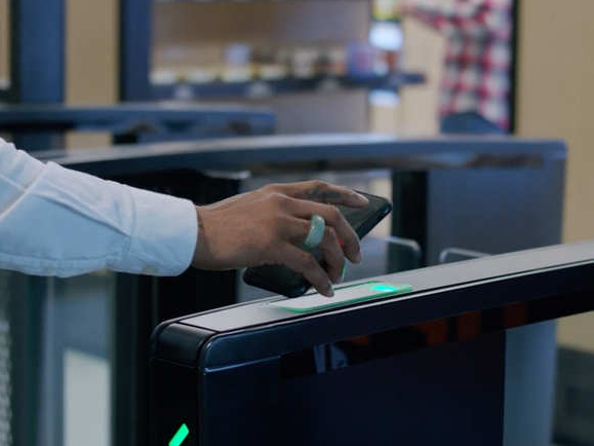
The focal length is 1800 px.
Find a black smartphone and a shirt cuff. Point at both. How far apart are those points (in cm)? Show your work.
Black smartphone: pixel (297, 280), depth ≈ 195.5 cm
Shirt cuff: pixel (162, 233), depth ≈ 194.6 cm
Gap across the image ≈ 15.4 cm
Depth gap = 195.5 - 194.6 = 0.9 cm
Distance = √(gap across the image² + depth gap²) = √(15.4² + 0.9²) = 15.4 cm
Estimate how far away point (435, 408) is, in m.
2.007
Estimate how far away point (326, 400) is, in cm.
194.4
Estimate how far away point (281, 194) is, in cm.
195.9
